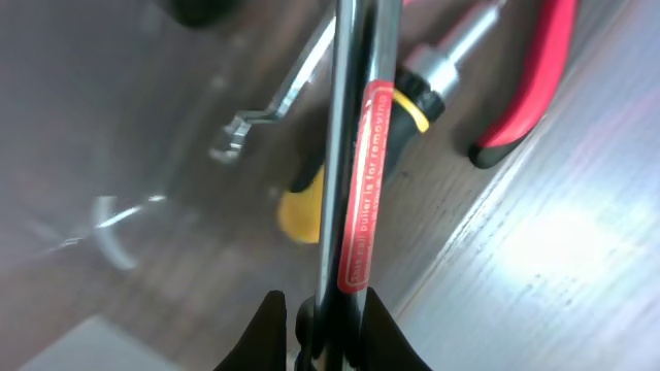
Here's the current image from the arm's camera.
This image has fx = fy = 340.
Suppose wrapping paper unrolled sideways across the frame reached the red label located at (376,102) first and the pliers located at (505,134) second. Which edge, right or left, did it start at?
Left.
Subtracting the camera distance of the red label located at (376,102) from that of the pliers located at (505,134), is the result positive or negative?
Positive.
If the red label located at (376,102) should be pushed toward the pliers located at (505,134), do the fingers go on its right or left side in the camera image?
Left.
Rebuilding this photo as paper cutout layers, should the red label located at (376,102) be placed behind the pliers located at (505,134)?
No.
